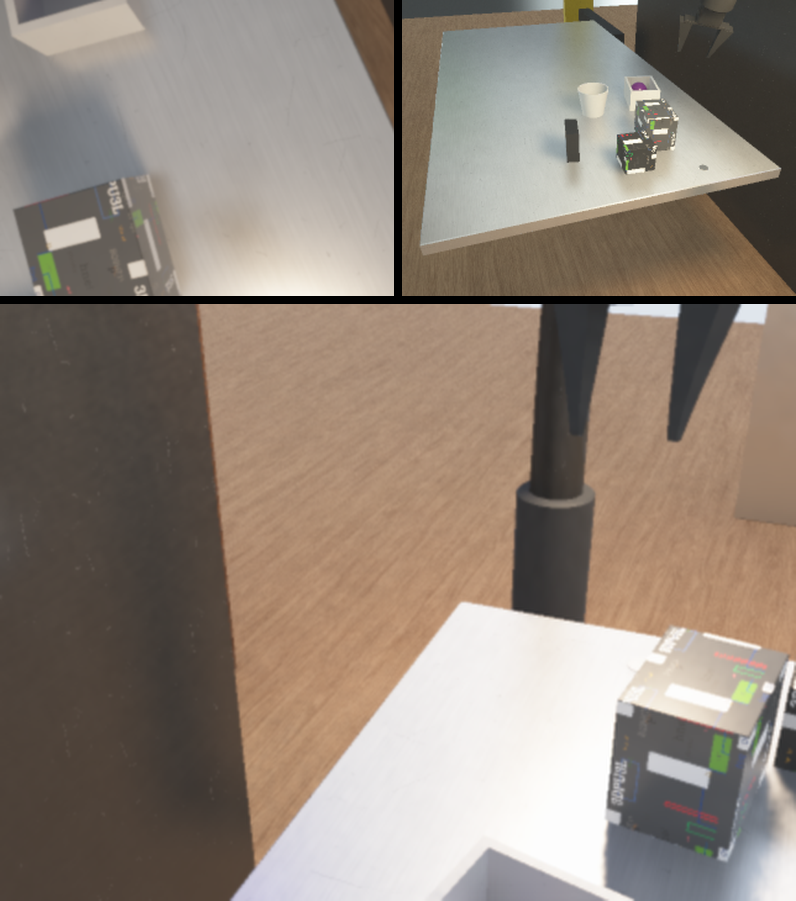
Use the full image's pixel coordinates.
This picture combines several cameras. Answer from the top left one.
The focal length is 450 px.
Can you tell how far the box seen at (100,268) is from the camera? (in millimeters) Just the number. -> 290
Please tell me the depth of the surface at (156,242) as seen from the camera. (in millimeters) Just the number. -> 339
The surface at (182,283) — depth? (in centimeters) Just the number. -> 38.1
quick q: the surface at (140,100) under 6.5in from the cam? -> No
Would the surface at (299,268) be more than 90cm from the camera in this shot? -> No
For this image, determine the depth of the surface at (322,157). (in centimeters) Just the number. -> 37.5
